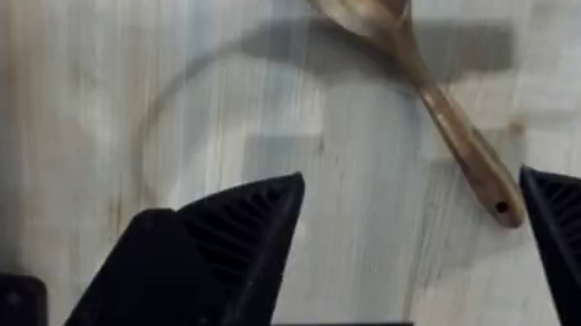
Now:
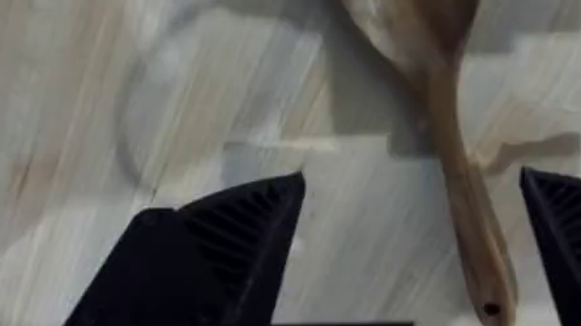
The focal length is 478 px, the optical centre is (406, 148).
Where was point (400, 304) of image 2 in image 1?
[431, 231]
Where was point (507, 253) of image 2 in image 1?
[500, 161]
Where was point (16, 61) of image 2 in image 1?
[91, 126]
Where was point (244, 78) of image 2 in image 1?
[259, 86]
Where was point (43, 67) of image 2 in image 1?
[112, 124]
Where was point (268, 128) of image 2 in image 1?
[288, 113]
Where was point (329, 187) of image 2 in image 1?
[347, 151]
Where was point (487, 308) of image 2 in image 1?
[498, 206]
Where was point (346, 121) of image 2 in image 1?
[344, 95]
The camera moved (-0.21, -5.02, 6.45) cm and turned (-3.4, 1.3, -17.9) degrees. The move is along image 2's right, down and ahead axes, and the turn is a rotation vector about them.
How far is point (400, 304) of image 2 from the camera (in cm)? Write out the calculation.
Match in image 1: (431, 231)
Lens distortion: small
Corrected for the turn = (431, 231) rotated by (3.4, -1.3, 17.9) degrees = (398, 204)
Disparity in y = 204 - 304 = -100 px
Pixels from centre = 204 - 148 = 56 px
Depth = (focal length * move down - pixels from centre * move ahead) / disparity = (478 * (-5.02) - 56 * 6.45) / (-100) = (-2399.56 - 361.2) / (-100) = -2760.76 / (-100) = 27.6 cm
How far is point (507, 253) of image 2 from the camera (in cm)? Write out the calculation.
Match in image 1: (500, 161)
Lens distortion: small
Corrected for the turn = (500, 161) rotated by (3.4, -1.3, 17.9) degrees = (485, 160)
Disparity in y = 160 - 253 = -93 px
Pixels from centre = 160 - 148 = 12 px
Depth = (focal length * move down - pixels from centre * move ahead) / disparity = (478 * (-5.02) - 12 * 6.45) / (-93) = (-2399.56 - 77.4) / (-93) = -2476.96 / (-93) = 26.6 cm
